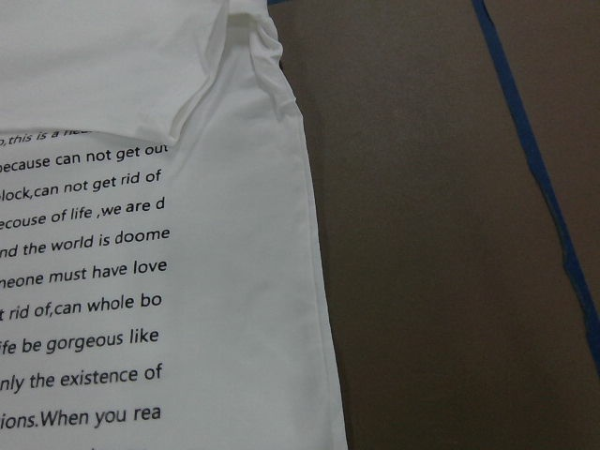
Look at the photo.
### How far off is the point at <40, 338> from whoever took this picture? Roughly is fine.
0.28 m

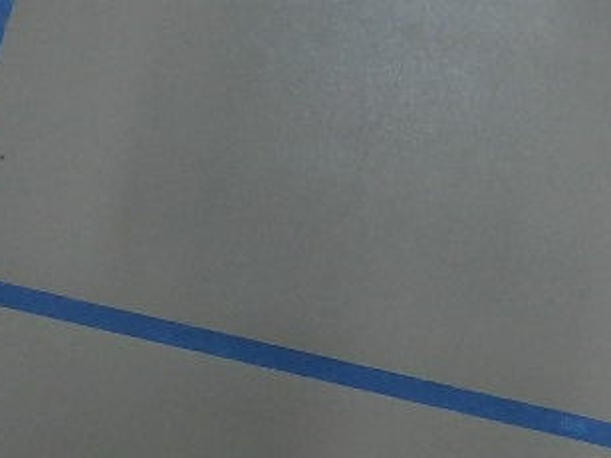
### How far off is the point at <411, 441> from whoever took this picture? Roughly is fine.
0.37 m

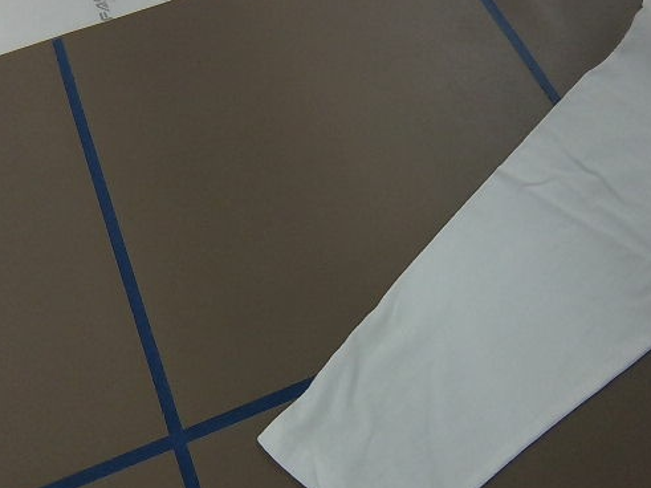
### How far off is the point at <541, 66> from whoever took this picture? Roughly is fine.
0.57 m

